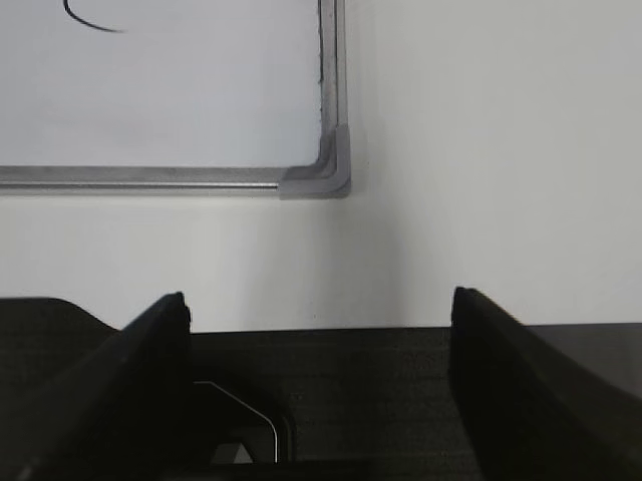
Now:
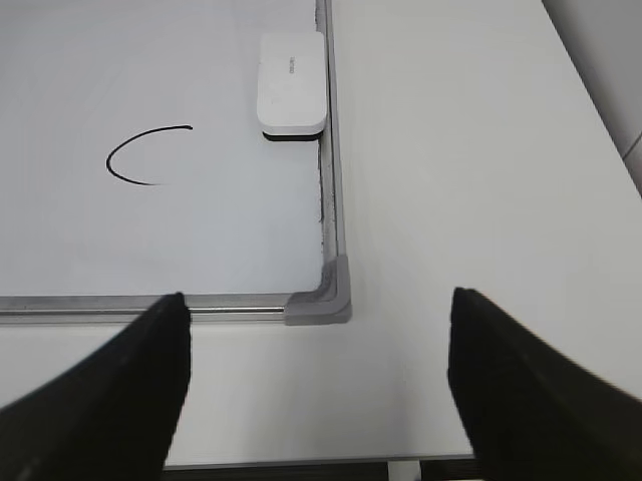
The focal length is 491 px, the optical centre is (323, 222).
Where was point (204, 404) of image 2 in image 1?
[200, 280]
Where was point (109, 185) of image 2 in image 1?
[70, 33]
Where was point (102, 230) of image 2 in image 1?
[70, 89]
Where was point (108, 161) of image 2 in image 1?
[66, 2]
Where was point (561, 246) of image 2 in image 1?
[586, 113]
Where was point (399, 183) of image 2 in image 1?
[411, 33]
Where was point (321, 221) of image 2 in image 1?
[320, 83]
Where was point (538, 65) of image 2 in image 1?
out of view
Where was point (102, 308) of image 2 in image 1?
[82, 180]
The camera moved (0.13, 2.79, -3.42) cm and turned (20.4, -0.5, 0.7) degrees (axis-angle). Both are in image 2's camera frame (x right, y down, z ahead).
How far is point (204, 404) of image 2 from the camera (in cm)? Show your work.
Match in image 1: (200, 280)
Lens distortion: small
With the camera's turn undone = (200, 280) rotated by (-20.4, 0.5, -0.7) degrees = (193, 475)
Shift in y = 475 - 404 = 71 px
Pixels from centre = 475 - 222 = 253 px
Depth = (focal length × move down - pixels from centre × move ahead) / shift = (491 × 2.79 - 253 × (-3.42)) / 71 = (1369.89 - (-865.26)) / 71 = 2235.15 / 71 = 31.5 cm
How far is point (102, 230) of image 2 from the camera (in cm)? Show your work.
Match in image 1: (70, 89)
Lens distortion: small
With the camera's turn undone = (70, 89) rotated by (-20.4, 0.5, -0.7) degrees = (82, 270)
Shift in y = 270 - 230 = 40 px
Pixels from centre = 270 - 222 = 48 px
Depth = (focal length × move down - pixels from centre × move ahead) / shift = (491 × 2.79 - 48 × (-3.42)) / 40 = (1369.89 - (-164.16)) / 40 = 1534.05 / 40 = 38.4 cm
